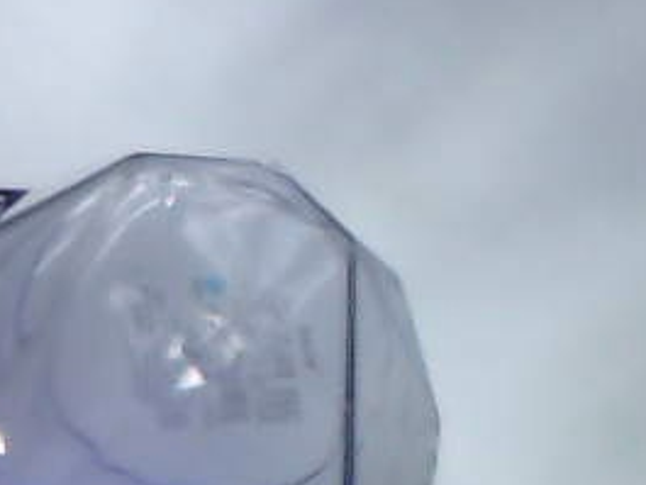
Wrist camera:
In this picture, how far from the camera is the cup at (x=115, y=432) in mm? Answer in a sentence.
The range from the camera to the cup at (x=115, y=432) is 167 millimeters.
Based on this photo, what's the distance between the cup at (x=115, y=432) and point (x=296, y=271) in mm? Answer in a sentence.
As the crow flies, the cup at (x=115, y=432) to point (x=296, y=271) is 36 millimeters.
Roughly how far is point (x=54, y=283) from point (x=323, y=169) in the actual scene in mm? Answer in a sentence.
As the crow flies, point (x=54, y=283) to point (x=323, y=169) is 85 millimeters.
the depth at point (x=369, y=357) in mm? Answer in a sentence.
From the viewpoint of this photo, point (x=369, y=357) is 178 millimeters away.
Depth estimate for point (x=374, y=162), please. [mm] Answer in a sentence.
The z-distance from the camera to point (x=374, y=162) is 246 millimeters.
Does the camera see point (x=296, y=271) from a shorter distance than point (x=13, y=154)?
Yes.
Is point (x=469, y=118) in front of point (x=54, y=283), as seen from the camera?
No.
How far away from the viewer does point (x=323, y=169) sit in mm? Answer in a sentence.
Point (x=323, y=169) is at a depth of 251 millimeters.
